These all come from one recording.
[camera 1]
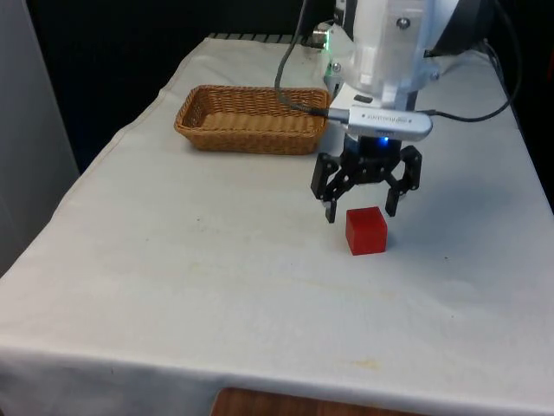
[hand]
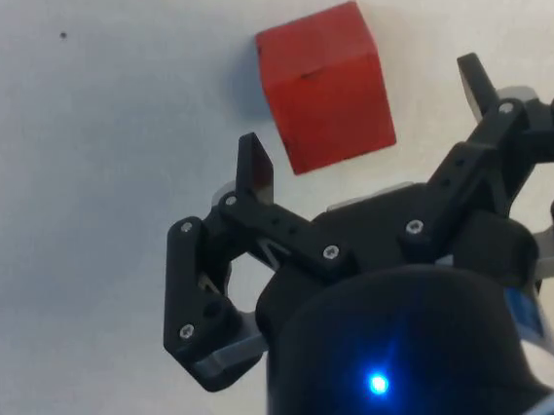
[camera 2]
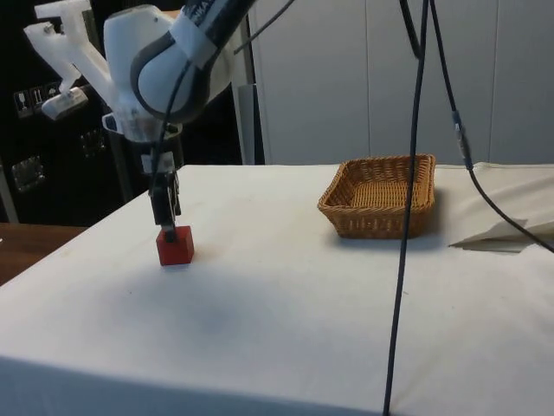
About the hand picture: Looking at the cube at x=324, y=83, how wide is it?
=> 4.7 cm.
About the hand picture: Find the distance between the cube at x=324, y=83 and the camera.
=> 23.9 cm.
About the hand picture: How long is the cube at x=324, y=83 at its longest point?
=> 6.6 cm.
